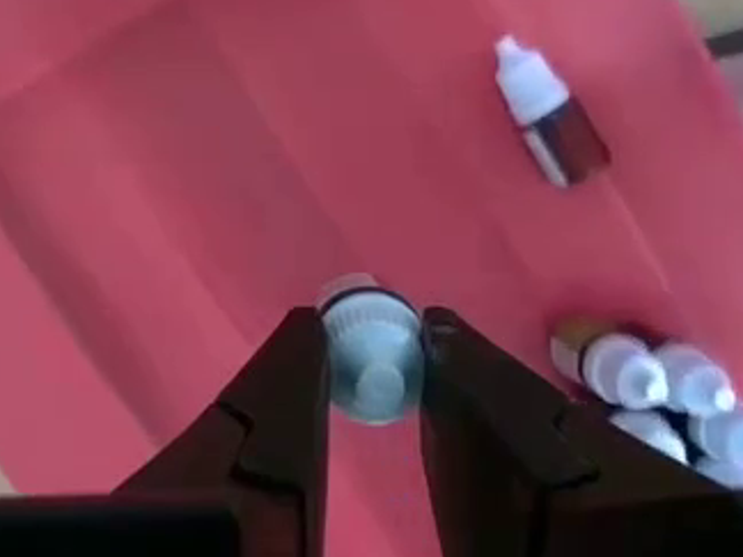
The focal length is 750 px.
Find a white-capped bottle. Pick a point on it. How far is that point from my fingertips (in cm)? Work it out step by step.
Where the fingertips would meet: at (380, 338), depth ≈ 10.9 cm
White-capped bottle: at (702, 395), depth ≈ 20.0 cm
Forward = object depth − fingertip depth = 20.0 − 10.9 = 9.1 cm
Right of the fingertips ≈ 9.6 cm
Down from the fingertips ≈ 3.1 cm
Distance = √(forward² + right² + down²) = √(9.1² + 9.6² + 3.1²) = 13.6 cm
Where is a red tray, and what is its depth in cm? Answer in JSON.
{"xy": [173, 127], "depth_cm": 22.7}
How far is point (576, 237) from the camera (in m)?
0.24
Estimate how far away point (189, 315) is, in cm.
23.2
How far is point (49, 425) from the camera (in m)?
0.23
